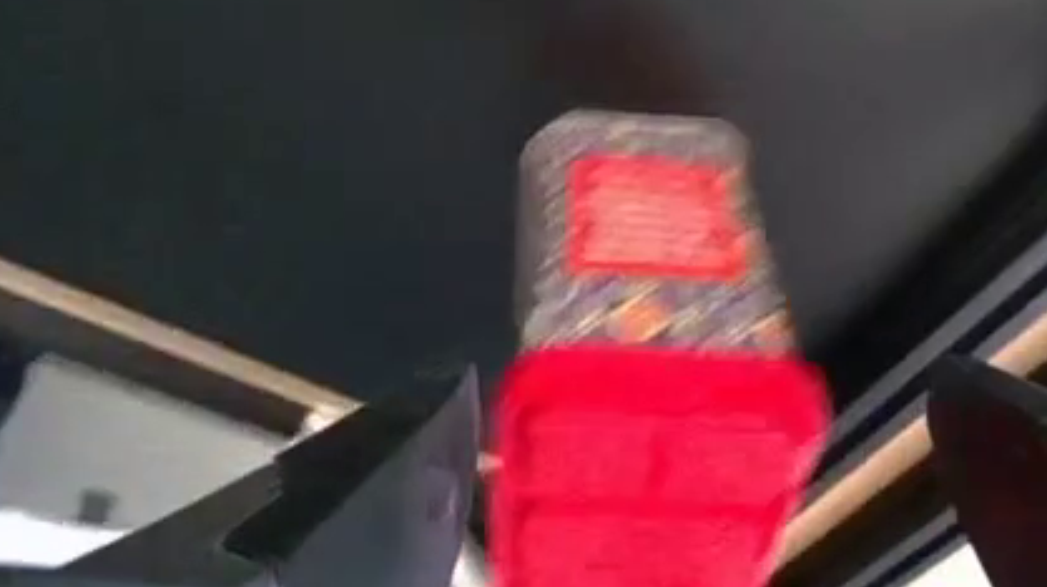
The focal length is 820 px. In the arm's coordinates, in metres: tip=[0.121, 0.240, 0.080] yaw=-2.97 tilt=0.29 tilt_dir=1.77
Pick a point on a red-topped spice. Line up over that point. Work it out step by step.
Red-topped spice: pixel (631, 397)
Going straight down, the gripper lands at: (705, 308)
Offset right in the picture ≈ -0.012 m
Offset up in the picture ≈ -0.008 m
Picture right, in the arm's axes = (cos(yaw), sin(yaw)) = (cos(-2.97), sin(-2.97)) = (-0.985, -0.171)
Picture up, in the arm's axes = (-sin(yaw), cos(yaw)) = (0.171, -0.985)
Move = offset right × picture right + offset up × picture up = -0.012 × (-0.985, -0.171) + (-0.008) × (0.171, -0.985) = (0.010, 0.010) m
Goal = tip + move = (0.121, 0.240) + (0.010, 0.010) = (0.131, 0.250) m
Length of the move = √(0.010² + 0.010²) = 0.014 m
Lined up before moving (within 0.02 m)? 0.014 < 0.02, so yes
